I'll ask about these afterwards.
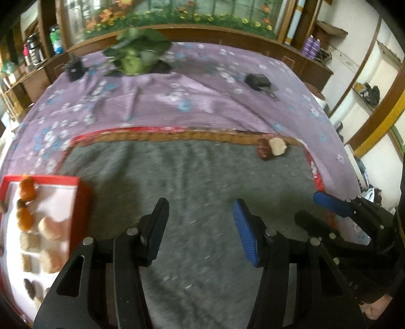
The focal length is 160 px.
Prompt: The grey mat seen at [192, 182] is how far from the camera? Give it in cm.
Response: 17.6cm

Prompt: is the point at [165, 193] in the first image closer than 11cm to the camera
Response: no

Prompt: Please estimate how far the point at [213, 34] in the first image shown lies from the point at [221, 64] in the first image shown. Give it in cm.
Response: 86.5cm

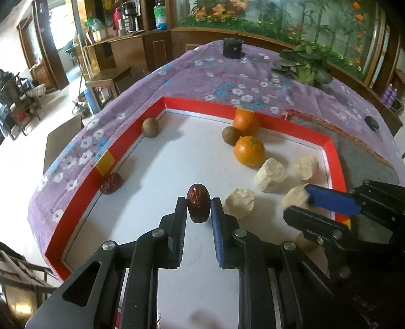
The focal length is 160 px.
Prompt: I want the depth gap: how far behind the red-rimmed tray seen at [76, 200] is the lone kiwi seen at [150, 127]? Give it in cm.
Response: 6.9cm

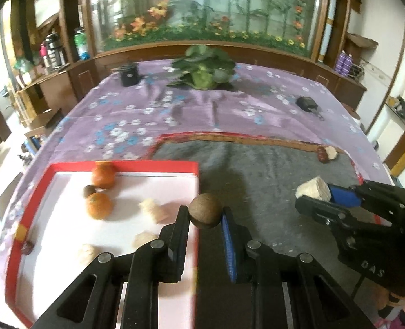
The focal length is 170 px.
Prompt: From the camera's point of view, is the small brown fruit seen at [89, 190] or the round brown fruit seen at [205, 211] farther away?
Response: the small brown fruit

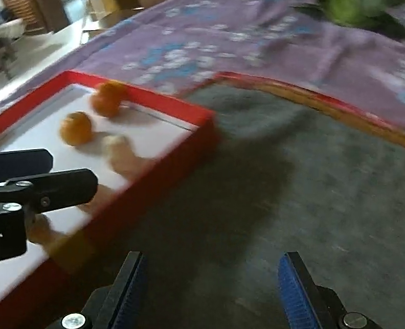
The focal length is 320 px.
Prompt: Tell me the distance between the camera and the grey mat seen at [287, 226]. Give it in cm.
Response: 19.0cm

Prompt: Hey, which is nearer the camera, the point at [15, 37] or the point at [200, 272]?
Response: the point at [200, 272]

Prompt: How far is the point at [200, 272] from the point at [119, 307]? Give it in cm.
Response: 10.2cm

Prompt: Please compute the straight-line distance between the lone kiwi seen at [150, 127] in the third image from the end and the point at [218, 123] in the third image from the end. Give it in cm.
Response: 9.4cm

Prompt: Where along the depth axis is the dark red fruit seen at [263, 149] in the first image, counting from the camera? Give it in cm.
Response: 19.5cm

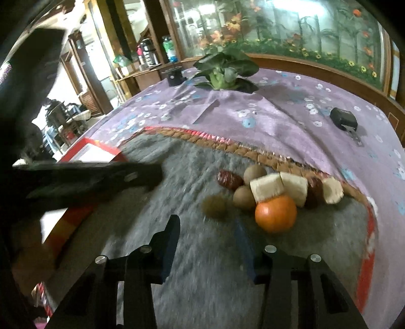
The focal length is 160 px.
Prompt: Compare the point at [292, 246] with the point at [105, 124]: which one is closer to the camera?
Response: the point at [292, 246]

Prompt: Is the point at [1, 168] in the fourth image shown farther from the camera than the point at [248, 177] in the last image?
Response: yes

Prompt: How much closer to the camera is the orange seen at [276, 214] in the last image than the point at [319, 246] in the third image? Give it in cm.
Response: 6.4cm

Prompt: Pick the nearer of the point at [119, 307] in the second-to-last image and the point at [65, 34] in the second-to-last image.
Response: the point at [119, 307] in the second-to-last image

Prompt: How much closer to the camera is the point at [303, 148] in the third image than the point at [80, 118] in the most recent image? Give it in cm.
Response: 189.0cm

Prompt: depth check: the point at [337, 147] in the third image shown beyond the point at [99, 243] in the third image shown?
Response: yes

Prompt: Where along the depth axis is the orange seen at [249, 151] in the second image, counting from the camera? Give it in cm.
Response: 15.7cm

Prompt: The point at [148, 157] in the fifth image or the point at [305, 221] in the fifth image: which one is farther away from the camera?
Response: the point at [148, 157] in the fifth image

